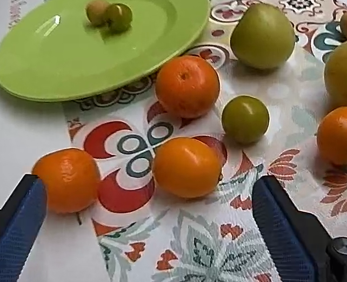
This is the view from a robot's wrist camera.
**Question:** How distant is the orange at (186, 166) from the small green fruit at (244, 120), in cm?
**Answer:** About 4.7 cm

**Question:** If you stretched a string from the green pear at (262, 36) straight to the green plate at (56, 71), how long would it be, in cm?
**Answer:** About 18.2 cm

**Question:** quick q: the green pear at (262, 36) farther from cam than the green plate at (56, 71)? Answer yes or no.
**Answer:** No

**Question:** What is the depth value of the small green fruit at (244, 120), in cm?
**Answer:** About 19.2 cm

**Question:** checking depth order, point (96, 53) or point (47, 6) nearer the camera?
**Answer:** Point (96, 53)

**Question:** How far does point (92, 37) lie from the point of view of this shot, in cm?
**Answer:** About 31.0 cm

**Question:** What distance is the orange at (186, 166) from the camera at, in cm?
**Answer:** About 17.2 cm

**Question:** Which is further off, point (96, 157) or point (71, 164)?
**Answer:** Point (96, 157)

